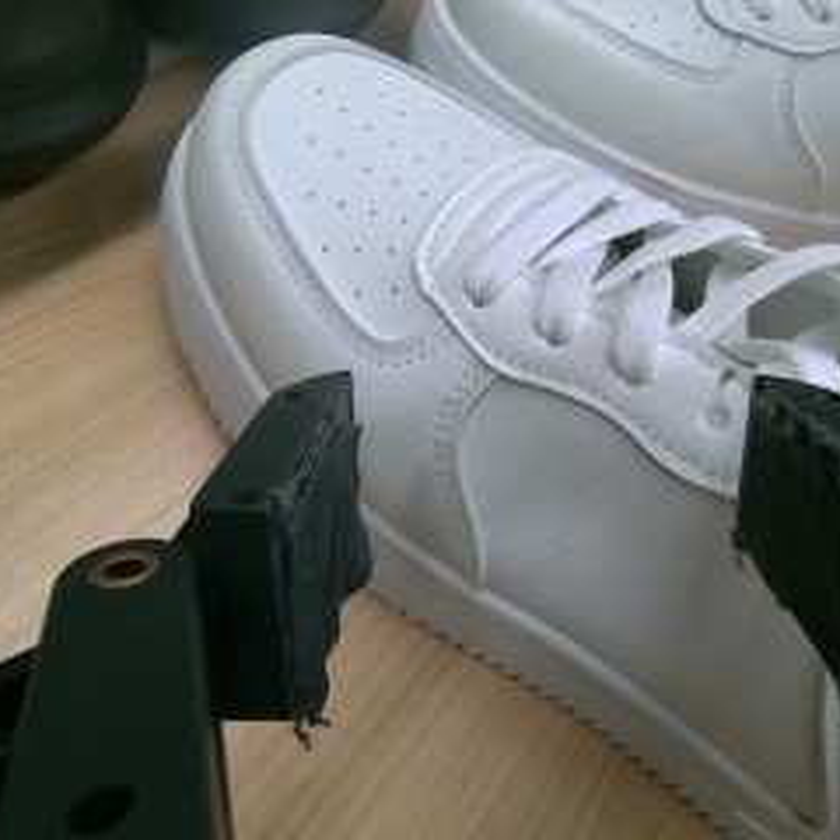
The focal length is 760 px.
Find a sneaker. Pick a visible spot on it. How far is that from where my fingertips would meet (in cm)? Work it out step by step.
Where the fingertips would meet: pixel (544, 433), depth ≈ 11.2 cm
Sneaker: pixel (400, 250), depth ≈ 15.4 cm
Forward = object depth - fingertip depth = 15.4 - 11.2 = 4.2 cm
Right of the fingertips ≈ -2.5 cm
Down from the fingertips ≈ -3.6 cm
Total distance = √(forward² + right² + down²) = √(4.2² + (-2.5)² + (-3.6)²) = 6.1 cm
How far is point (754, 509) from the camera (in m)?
0.10
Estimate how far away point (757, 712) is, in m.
0.14
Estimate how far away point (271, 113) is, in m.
0.17
